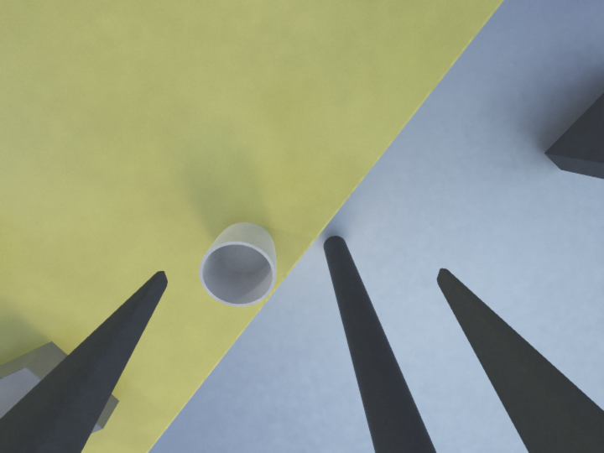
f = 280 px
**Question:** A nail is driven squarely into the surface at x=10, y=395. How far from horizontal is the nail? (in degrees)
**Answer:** Approximately 90°.

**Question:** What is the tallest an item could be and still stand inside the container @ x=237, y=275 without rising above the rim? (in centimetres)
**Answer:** Approximately 3 cm.

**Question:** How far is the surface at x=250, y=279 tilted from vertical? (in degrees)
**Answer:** Approximately 5°.

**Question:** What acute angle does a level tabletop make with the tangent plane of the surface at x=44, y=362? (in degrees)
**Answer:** Approximately 90°.

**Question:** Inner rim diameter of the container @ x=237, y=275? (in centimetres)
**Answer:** Approximately 4 cm.

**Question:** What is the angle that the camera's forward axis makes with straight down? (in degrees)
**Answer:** Approximately 23°.

